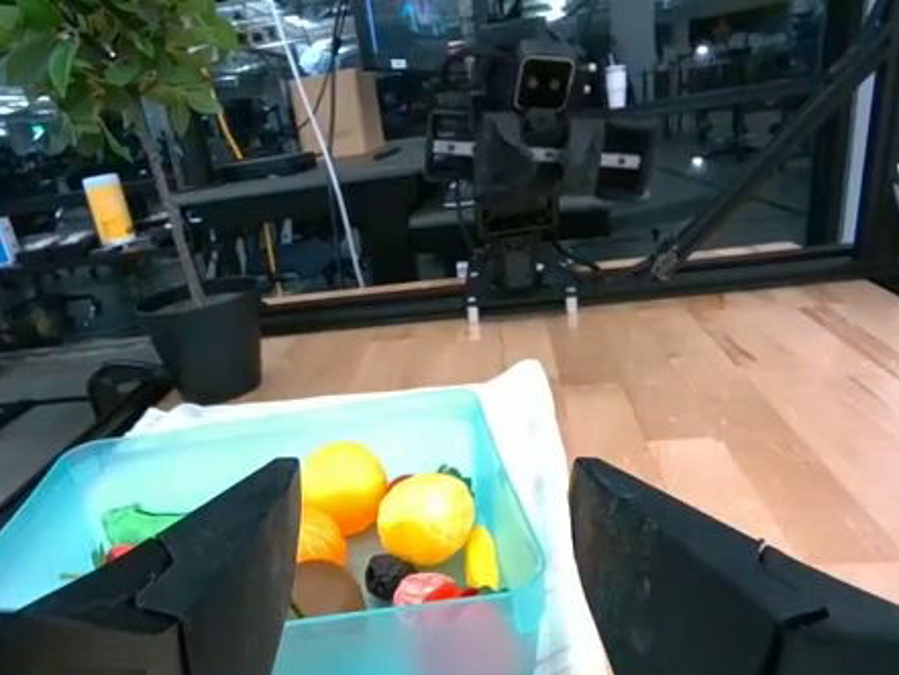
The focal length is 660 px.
Q1. How far forward along the gripper's axis does the lemon at pixel [422, 516] sit relative to the gripper's fingertips? Use centimetres.
A1. 18.7 centimetres

